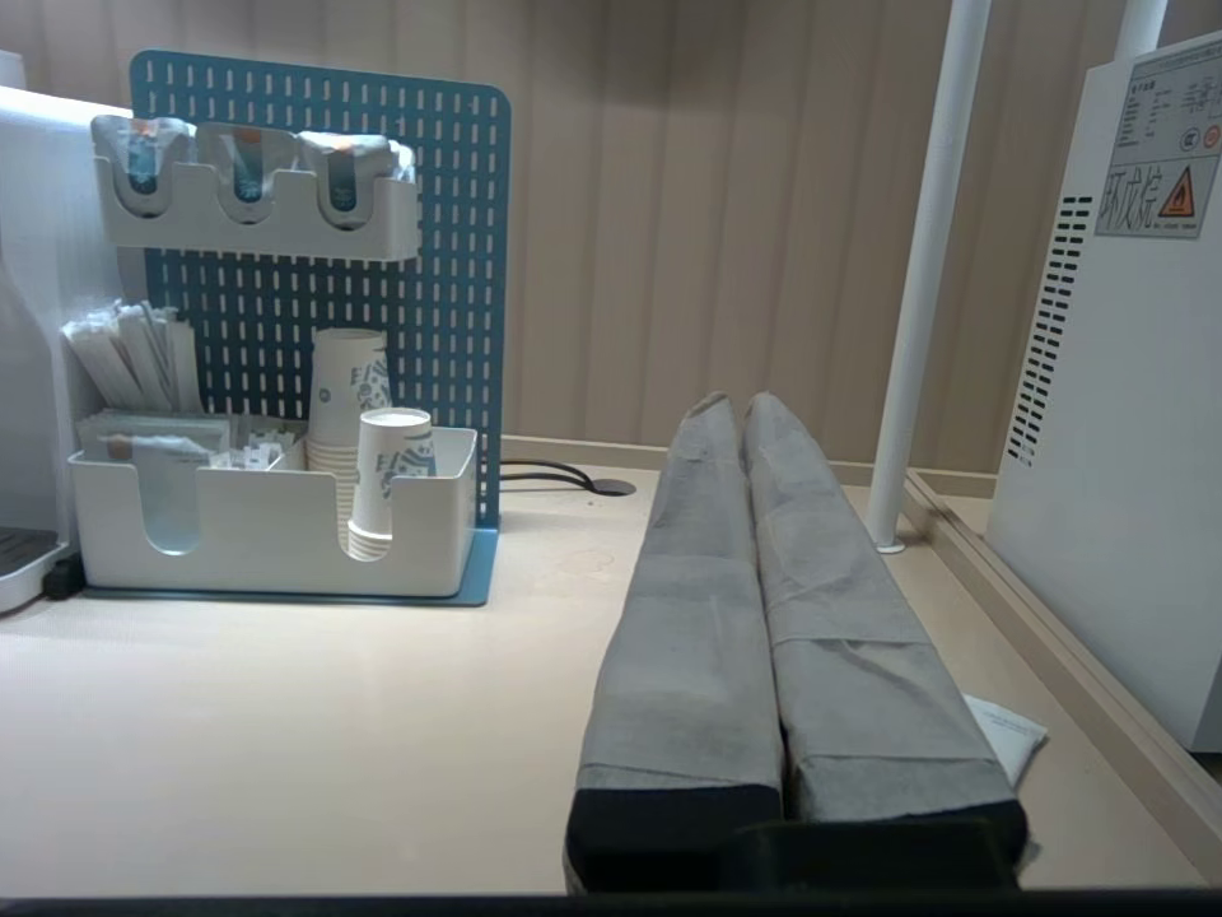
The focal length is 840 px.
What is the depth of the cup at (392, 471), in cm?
60.5
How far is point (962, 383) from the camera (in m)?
1.021
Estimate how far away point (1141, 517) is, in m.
0.592
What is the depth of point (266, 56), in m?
0.875
